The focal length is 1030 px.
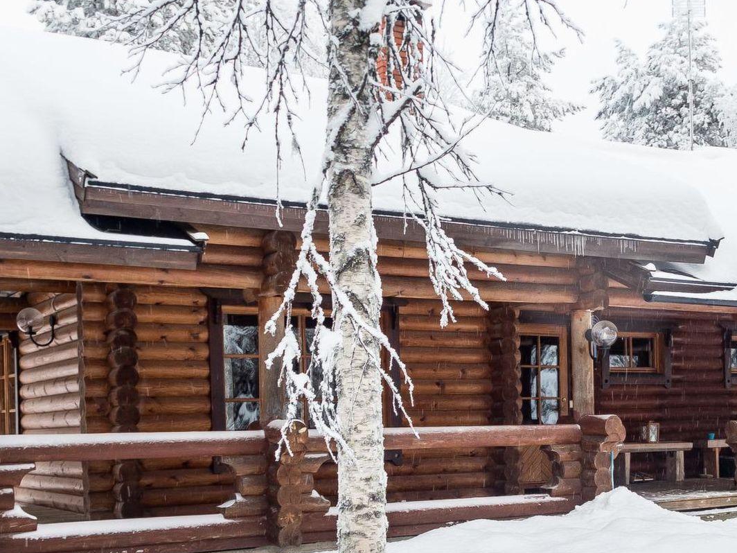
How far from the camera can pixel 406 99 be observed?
189 inches

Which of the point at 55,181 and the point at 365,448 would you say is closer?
the point at 365,448

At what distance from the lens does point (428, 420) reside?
12005 millimetres

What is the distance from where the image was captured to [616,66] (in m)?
35.0

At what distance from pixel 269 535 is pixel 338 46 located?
527 cm

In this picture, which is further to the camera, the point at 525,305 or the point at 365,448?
the point at 525,305

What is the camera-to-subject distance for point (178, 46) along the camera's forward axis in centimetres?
2411

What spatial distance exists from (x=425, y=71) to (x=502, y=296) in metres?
5.76

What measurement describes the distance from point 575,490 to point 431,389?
2.29 metres

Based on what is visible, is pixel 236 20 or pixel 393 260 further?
pixel 393 260

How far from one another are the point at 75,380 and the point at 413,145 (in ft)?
19.8

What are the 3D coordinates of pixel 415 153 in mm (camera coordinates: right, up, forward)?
(251, 648, 5450)

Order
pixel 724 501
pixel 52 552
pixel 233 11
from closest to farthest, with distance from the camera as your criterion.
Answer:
pixel 233 11, pixel 52 552, pixel 724 501

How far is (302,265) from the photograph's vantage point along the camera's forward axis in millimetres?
4767

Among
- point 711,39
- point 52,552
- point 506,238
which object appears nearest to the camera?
point 52,552

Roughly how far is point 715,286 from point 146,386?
6231mm

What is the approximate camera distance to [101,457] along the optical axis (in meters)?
8.49

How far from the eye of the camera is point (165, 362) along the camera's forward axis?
34.9ft

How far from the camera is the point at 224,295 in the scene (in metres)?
10.9

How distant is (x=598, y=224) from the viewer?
10.3 meters

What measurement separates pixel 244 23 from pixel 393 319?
6433 millimetres

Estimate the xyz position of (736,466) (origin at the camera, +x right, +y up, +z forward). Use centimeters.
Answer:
(442, -230, 1196)

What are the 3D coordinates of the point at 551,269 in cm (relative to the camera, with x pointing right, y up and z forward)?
(199, 8, 1103)
